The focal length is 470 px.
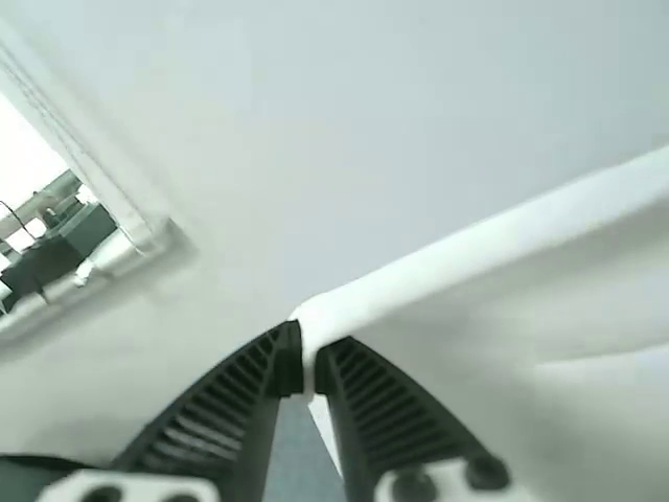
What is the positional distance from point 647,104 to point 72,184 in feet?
2.278

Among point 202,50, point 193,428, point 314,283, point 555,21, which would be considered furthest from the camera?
point 314,283

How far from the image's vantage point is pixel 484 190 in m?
0.544

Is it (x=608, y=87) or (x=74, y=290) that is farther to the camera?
(x=74, y=290)

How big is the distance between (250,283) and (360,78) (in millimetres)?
302

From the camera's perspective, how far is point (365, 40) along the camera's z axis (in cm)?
46.1

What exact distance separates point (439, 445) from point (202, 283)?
0.590 meters

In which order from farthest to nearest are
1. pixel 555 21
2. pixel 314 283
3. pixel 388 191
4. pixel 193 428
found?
1. pixel 314 283
2. pixel 388 191
3. pixel 555 21
4. pixel 193 428

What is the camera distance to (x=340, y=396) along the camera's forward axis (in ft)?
0.337

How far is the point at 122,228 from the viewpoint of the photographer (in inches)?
22.78

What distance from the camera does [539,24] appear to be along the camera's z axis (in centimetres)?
44.1

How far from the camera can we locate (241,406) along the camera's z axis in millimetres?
98

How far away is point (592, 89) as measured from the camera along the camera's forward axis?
0.466m

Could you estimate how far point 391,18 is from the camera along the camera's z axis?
1.465ft

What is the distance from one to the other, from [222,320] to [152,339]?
0.118m

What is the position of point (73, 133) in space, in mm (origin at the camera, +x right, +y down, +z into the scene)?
(-293, -134, 537)

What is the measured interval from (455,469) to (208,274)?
0.588 metres

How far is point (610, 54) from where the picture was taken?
1.464 ft

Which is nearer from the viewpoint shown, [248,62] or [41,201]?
[248,62]

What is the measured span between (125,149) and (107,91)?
0.209 feet

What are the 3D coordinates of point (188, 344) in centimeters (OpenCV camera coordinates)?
(-21.4, 13.8, 70.3)

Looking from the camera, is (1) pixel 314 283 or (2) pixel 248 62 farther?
(1) pixel 314 283

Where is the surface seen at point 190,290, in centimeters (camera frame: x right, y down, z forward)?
(-19.5, 5.3, 65.0)
